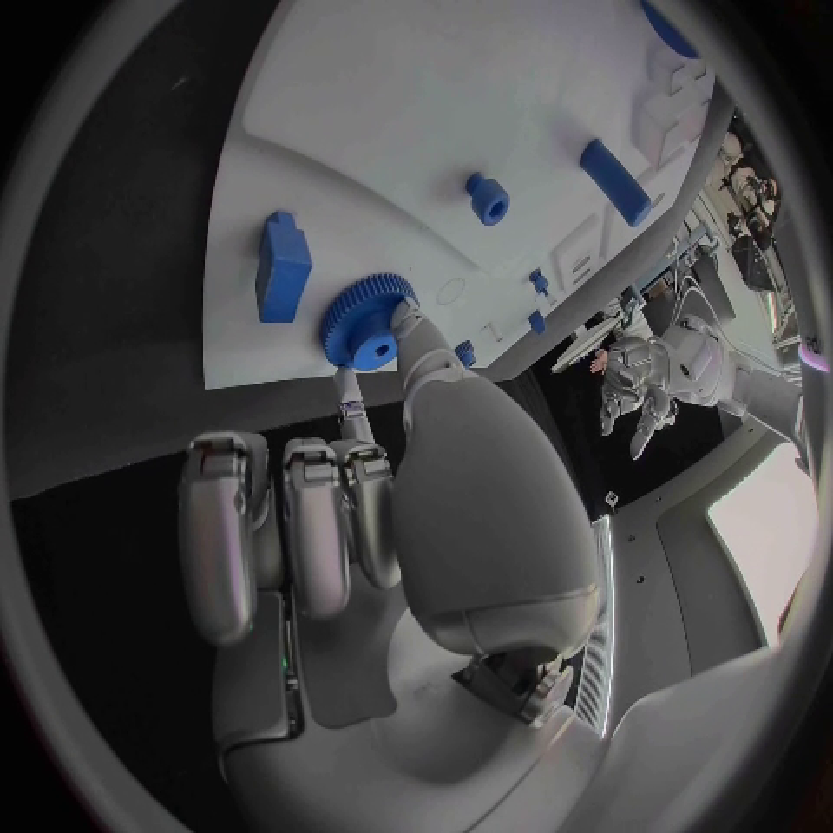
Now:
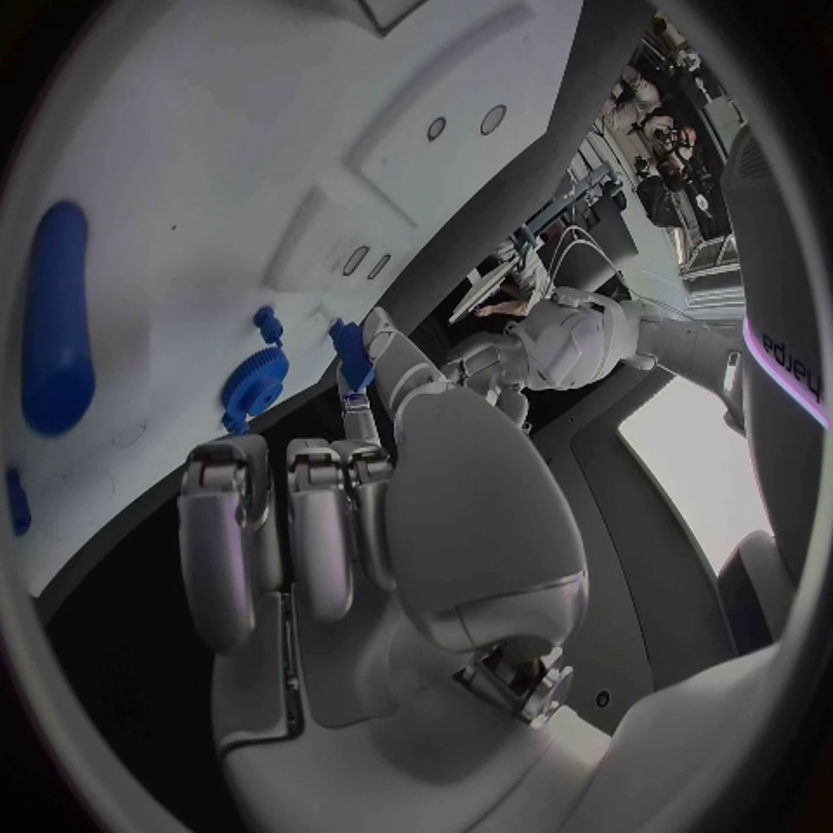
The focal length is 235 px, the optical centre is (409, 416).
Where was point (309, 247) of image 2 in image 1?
[579, 243]
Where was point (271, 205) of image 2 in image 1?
[581, 211]
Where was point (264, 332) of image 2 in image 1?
[539, 283]
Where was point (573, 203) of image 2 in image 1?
[676, 263]
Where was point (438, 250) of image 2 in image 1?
[594, 283]
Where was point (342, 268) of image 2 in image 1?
[573, 266]
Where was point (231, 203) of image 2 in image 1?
[579, 199]
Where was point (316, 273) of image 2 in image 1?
[568, 261]
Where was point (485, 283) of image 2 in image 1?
[588, 337]
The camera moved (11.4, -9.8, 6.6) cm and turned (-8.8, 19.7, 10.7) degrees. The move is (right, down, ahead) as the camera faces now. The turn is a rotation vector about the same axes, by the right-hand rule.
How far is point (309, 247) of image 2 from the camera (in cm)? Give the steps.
Same point in image 1: (579, 243)
Lens distortion: too large to triangulate
Depth ≈ 9.9 cm
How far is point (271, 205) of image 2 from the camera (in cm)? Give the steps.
Same point in image 1: (581, 211)
Lens distortion: too large to triangulate
Depth ≈ 7.0 cm
